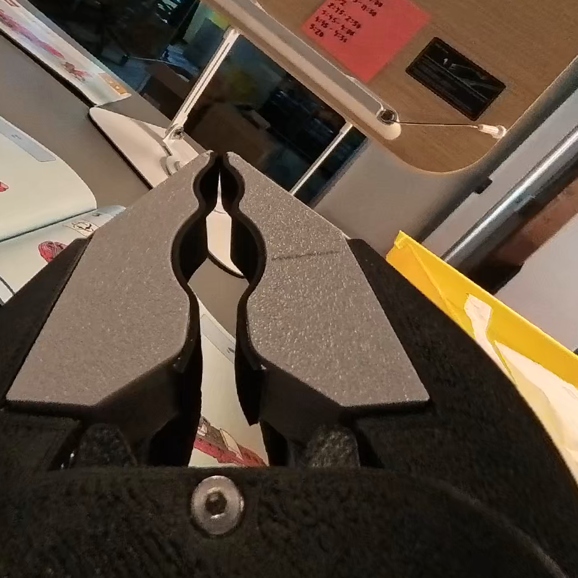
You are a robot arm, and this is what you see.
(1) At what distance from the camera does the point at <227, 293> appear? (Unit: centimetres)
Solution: Roughly 33 centimetres from the viewpoint.
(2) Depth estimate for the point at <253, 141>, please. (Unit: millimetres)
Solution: Somewhere near 2768 millimetres.
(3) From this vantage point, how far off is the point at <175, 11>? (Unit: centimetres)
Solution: It's roughly 429 centimetres from the lens.
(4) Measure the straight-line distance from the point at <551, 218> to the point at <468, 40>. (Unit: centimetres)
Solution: I get 268 centimetres.
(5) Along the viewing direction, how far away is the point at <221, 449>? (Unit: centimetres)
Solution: Around 22 centimetres.
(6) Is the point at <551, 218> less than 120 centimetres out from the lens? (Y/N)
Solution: N
